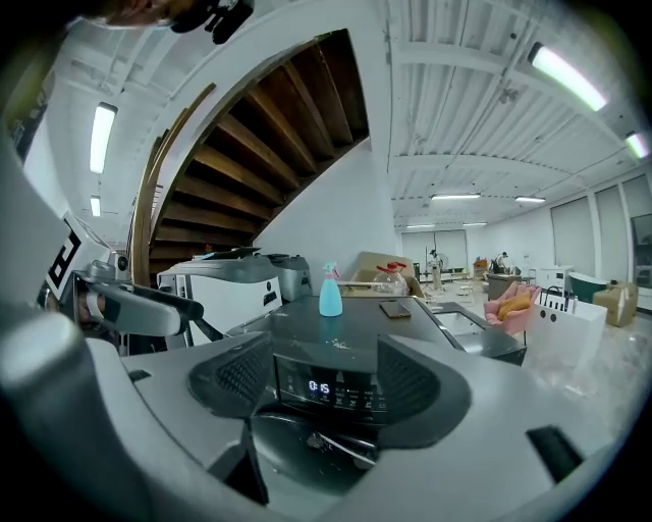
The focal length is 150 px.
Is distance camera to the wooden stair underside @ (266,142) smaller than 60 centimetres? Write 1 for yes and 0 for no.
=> 0
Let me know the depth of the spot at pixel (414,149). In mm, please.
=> That's 1898 millimetres.
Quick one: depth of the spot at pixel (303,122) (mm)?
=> That's 1096 millimetres.
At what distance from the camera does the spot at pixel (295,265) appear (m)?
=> The spot at pixel (295,265) sits about 1.411 metres away.
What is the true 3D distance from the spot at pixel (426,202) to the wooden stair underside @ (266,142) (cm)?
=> Straight line: 417.1 centimetres.
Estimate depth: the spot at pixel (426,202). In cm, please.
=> The depth is 363.6 centimetres.
